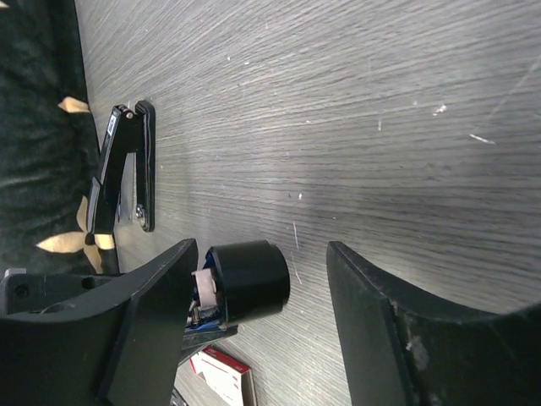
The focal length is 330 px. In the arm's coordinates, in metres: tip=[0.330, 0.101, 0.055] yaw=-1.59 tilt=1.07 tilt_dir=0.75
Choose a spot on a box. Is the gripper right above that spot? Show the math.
Box: at (230, 378)
Going straight down, the gripper lands at: (328, 230)
Offset right in the picture: about -0.098 m
Offset up in the picture: about -0.150 m
Picture right, in the arm's axes = (cos(yaw), sin(yaw)) = (cos(-1.59), sin(-1.59)) = (-0.019, -1.000)
Picture up, in the arm's axes = (-sin(yaw), cos(yaw)) = (1.000, -0.019)
Move = offset right * picture right + offset up * picture up = -0.098 * (-0.019, -1.000) + (-0.150) * (1.000, -0.019) = (-0.148, 0.101) m
Target = tip + move = (0.330, 0.101) + (-0.148, 0.101) = (0.182, 0.202) m
Length of the move = sqrt((-0.148)^2 + 0.101^2) = 0.179 m
Lined up (within 0.02 m)? 0.179 >= 0.02, so no
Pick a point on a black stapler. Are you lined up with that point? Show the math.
Black stapler: at (130, 133)
Going straight down, the gripper lands at: (328, 230)
Offset right in the picture: about -0.245 m
Offset up in the picture: about 0.055 m
Picture right, in the arm's axes = (cos(yaw), sin(yaw)) = (cos(-1.59), sin(-1.59)) = (-0.019, -1.000)
Picture up, in the arm's axes = (-sin(yaw), cos(yaw)) = (1.000, -0.019)
Move = offset right * picture right + offset up * picture up = -0.245 * (-0.019, -1.000) + 0.055 * (1.000, -0.019) = (0.060, 0.244) m
Target = tip + move = (0.330, 0.101) + (0.060, 0.244) = (0.390, 0.345) m
Length of the move = sqrt(0.060^2 + 0.244^2) = 0.251 m
Lined up (within 0.02 m)? 0.251 >= 0.02, so no
